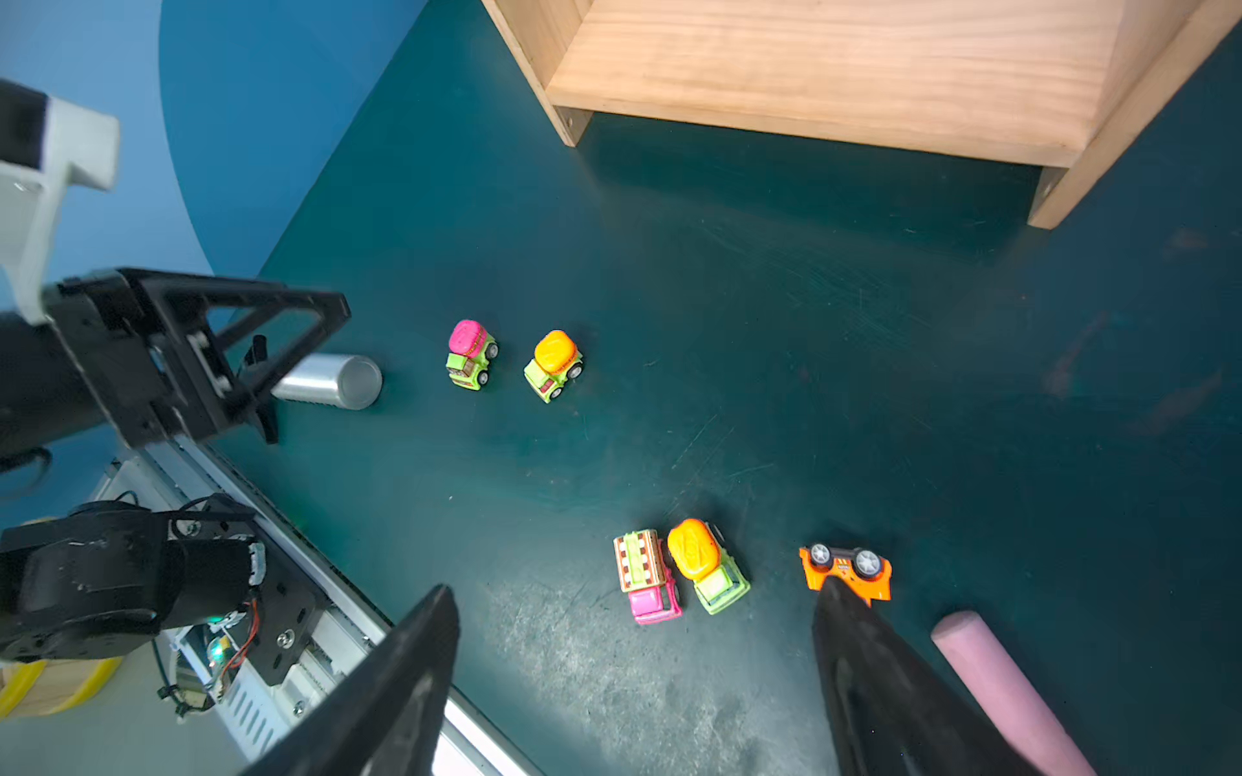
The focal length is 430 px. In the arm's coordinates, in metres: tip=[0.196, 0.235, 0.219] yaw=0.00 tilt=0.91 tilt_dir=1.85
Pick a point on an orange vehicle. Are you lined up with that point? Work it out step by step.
Orange vehicle: pixel (856, 567)
Going straight down, the gripper lands at: (723, 570)
Error right in the image ≈ 0.069 m
Error up in the image ≈ 0.001 m
Image right, in the arm's axes = (cos(yaw), sin(yaw)) = (cos(0.00), sin(0.00)) = (1.000, 0.000)
Image up, in the arm's axes = (-sin(yaw), cos(yaw)) = (0.000, 1.000)
Move = error right * image right + error up * image up = 0.069 * (1.000, 0.000) + 0.001 * (0.000, 1.000) = (0.069, 0.001) m
Goal = tip + move = (0.196, 0.235) + (0.069, 0.001) = (0.265, 0.236) m
Distance to move = sqrt(0.069^2 + 0.001^2) = 0.069 m
Lined up (within 0.02 m)? 0.069 >= 0.02, so no
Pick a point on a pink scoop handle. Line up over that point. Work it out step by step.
Pink scoop handle: pixel (977, 656)
Going straight down, the gripper lands at: (723, 570)
Error right in the image ≈ 0.115 m
Error up in the image ≈ -0.035 m
Image right, in the arm's axes = (cos(yaw), sin(yaw)) = (cos(0.00), sin(0.00)) = (1.000, 0.000)
Image up, in the arm's axes = (-sin(yaw), cos(yaw)) = (0.000, 1.000)
Move = error right * image right + error up * image up = 0.115 * (1.000, 0.000) + (-0.035) * (0.000, 1.000) = (0.115, -0.035) m
Goal = tip + move = (0.196, 0.235) + (0.115, -0.035) = (0.311, 0.200) m
Distance to move = sqrt(0.115^2 + (-0.035)^2) = 0.120 m
Lined up before moving (within 0.02 m)? 0.120 >= 0.02, so no
